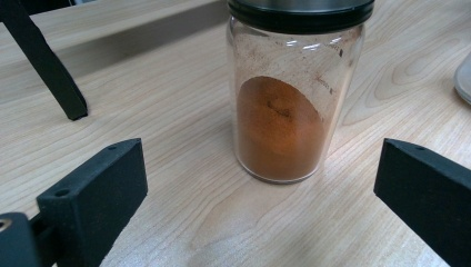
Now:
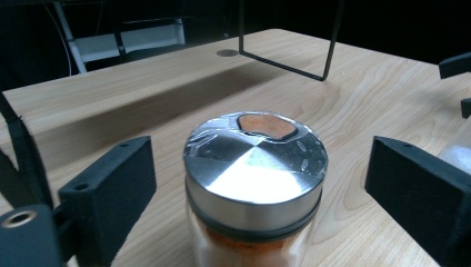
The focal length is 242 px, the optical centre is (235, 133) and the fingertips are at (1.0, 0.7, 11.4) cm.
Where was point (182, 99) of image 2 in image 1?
[199, 17]
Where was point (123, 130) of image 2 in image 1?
[143, 45]
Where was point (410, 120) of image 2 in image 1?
[447, 26]
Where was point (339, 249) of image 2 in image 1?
[371, 129]
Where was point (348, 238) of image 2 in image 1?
[380, 120]
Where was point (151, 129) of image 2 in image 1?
[171, 43]
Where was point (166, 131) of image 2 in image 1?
[186, 44]
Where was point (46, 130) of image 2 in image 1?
[66, 47]
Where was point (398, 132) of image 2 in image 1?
[433, 37]
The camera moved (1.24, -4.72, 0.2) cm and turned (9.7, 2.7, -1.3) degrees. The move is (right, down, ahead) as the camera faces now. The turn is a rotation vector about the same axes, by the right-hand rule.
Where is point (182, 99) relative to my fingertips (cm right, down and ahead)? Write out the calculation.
Match in image 1: (199, 17)
Lens distortion: small
With the camera's turn undone = (199, 17) rotated by (-9.7, -2.7, 1.3) degrees = (192, 63)
Parallax in y = 63 - 99 = -36 px
Pixels from centre = 63 - 133 = -70 px
Depth = (focal length · move down - pixels from centre · move ahead) / parallax = (242 · (-4.72) - (-70) · 0.2) / (-36) = (-1142.24 - (-14)) / (-36) = -1128.24 / (-36) = 31.3 cm
Right of the camera = (x - centre x) · depth / focal length = (182 - 235) · 31.3 / 242 = -6.9 cm
Down from the camera = (y - centre y) · depth / focal length = (99 - 133) · 31.3 / 242 = -4.4 cm
From the fingertips = (right, down, depth) - fingertips = (-6.9, -4.4, 31.3) - (1.0, 0.7, 11.4) = (-7.9, -5.1, 19.9) cm
Between the fingers? no
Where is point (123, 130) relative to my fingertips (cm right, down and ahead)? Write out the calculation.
Match in image 1: (143, 45)
Lens distortion: small
With the camera's turn undone = (143, 45) rotated by (-9.7, -2.7, 1.3) degrees = (136, 86)
Parallax in y = 86 - 130 = -44 px
Pixels from centre = 86 - 133 = -47 px
Depth = (focal length · move down - pixels from centre · move ahead) / parallax = (242 · (-4.72) - (-47) · 0.2) / (-44) = (-1142.24 - (-9.4)) / (-44) = -1132.84 / (-44) = 25.7 cm
Right of the camera = (x - centre x) · depth / focal length = (123 - 235) · 25.7 / 242 = -11.9 cm
Down from the camera = (y - centre y) · depth / focal length = (130 - 133) · 25.7 / 242 = -0.3 cm
From the fingertips = (right, down, depth) - fingertips = (-11.9, -0.3, 25.7) - (1.0, 0.7, 11.4) = (-12.9, -1.0, 14.3) cm
Between the fingers? no
